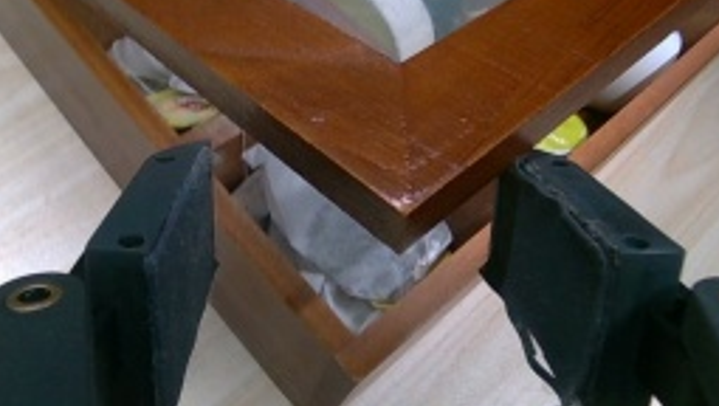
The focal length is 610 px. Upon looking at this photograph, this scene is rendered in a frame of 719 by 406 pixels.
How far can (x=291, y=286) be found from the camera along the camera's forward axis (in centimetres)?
12.8

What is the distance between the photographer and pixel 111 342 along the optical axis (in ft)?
0.238

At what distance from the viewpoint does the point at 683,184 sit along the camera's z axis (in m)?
0.238

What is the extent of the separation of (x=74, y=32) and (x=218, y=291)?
0.256 ft

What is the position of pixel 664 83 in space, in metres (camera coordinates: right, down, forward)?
(0.088, -0.035, 0.183)

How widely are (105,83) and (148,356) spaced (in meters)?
0.094

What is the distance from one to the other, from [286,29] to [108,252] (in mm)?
54

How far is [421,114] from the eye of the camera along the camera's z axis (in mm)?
92

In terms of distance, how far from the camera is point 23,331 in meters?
0.062

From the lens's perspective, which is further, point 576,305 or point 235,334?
point 235,334

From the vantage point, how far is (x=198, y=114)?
150mm

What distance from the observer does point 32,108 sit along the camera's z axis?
0.637 ft

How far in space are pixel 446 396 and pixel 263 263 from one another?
0.253 feet

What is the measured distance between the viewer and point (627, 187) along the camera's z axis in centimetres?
23.2

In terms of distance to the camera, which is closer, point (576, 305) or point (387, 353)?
point (576, 305)

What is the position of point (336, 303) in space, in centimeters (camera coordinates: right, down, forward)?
(-0.6, 2.4, 14.9)

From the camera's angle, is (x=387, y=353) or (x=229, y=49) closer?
(x=229, y=49)

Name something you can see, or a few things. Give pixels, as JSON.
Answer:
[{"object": "glass lid", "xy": [300, 88]}]
